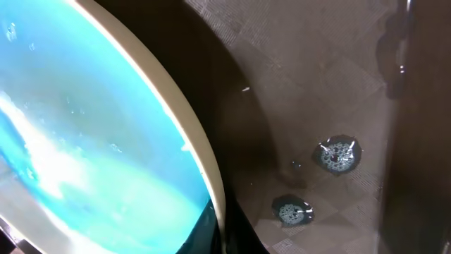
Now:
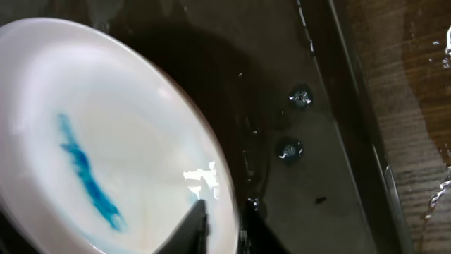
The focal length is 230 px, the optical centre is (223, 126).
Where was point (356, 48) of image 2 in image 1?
out of view
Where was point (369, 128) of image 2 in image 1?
[434, 232]
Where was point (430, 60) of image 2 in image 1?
out of view
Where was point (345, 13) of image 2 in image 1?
out of view
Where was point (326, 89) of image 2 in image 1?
[389, 158]
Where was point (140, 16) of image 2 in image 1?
out of view
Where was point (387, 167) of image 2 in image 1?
out of view
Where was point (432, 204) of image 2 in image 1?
out of view
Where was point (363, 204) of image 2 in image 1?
out of view
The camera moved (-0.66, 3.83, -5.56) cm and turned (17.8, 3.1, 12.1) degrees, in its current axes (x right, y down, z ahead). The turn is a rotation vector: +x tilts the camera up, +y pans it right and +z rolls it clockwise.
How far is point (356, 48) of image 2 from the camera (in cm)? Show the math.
Match in image 1: out of view, so can't triangulate
Estimated depth ~ 11.2 cm
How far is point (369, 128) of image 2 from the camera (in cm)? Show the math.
Match in image 1: (434, 232)
Lens distortion: small
Corrected for the turn = (434, 232) rotated by (-17.8, -3.1, -12.1) degrees = (474, 269)
Disparity in y = 269 - 128 = 141 px
Pixels from centre = 269 - 126 = 143 px
Depth = (focal length * move down - pixels from centre * move ahead) / disparity = (230 * 3.83 - 143 * (-5.56)) / 141 = (880.9 - (-795.08)) / 141 = 1675.98 / 141 = 11.9 cm
